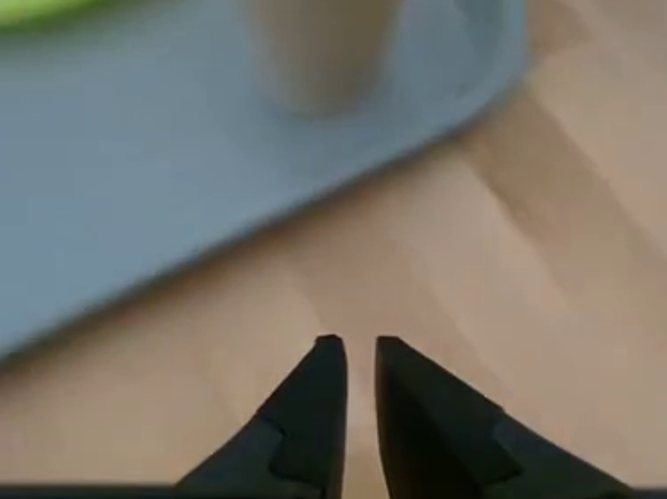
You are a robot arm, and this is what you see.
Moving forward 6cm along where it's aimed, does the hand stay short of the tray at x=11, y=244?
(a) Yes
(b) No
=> a
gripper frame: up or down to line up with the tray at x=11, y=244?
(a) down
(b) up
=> a
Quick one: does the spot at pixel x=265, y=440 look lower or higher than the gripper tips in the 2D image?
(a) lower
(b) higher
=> a
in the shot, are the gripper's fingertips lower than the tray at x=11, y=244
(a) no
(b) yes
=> b
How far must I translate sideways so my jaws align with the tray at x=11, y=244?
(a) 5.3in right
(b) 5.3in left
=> b
